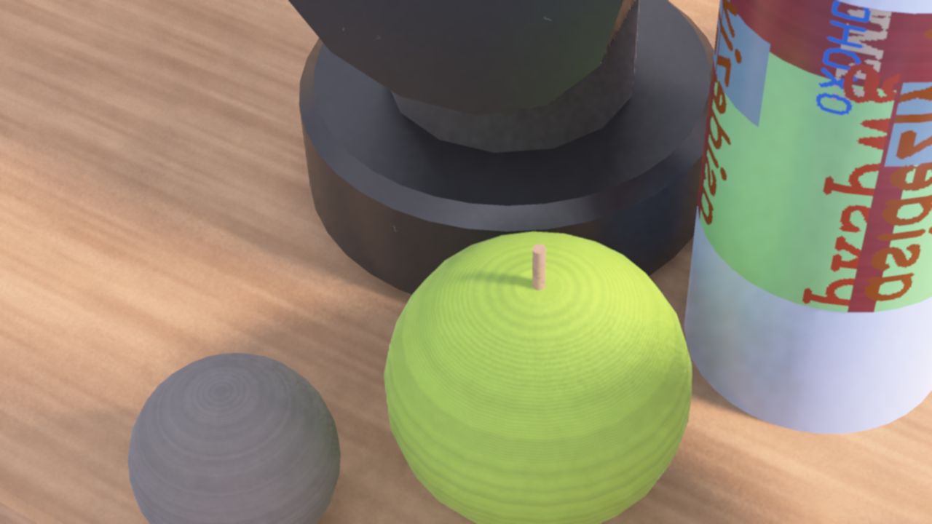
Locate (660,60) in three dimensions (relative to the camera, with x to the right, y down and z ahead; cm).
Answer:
(4.8, -5.0, 38.3)

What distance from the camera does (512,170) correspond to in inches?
14.04

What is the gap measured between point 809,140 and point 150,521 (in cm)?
14.8

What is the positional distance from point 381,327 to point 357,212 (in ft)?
0.092

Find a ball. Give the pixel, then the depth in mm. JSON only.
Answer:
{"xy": [234, 445], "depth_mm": 298}

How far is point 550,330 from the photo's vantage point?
294 mm

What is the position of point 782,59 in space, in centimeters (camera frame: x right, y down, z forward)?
(5.7, -3.7, 28.2)

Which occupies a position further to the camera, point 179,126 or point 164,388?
point 179,126

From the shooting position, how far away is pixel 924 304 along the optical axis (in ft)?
1.050

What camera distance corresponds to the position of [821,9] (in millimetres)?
269

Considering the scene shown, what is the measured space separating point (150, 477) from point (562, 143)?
0.124m

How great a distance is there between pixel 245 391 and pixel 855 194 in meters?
0.123

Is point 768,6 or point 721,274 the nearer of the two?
point 768,6

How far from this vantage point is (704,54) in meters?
0.384

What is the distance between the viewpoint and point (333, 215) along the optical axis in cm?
37.8

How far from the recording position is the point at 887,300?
315 mm

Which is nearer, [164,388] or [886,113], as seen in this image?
[886,113]

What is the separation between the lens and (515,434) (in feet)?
0.954
